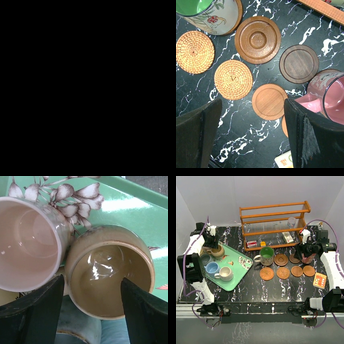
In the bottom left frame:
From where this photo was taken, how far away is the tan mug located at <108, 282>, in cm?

21.0 cm

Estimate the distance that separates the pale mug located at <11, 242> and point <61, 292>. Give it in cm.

10.0 cm

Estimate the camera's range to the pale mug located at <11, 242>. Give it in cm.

19.5 cm

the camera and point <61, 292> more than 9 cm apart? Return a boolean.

true

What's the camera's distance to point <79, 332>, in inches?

6.9 in

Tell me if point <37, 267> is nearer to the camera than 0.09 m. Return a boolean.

false

